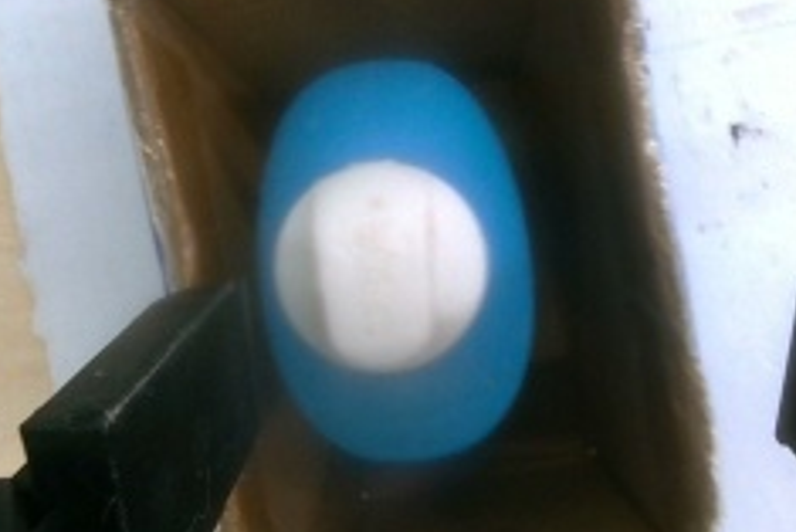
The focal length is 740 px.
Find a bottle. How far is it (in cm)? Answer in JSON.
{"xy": [394, 259], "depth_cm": 10.3}
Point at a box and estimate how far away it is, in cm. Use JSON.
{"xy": [652, 299], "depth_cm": 14.7}
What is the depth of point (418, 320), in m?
0.104
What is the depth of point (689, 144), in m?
0.302
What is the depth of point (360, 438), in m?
0.134
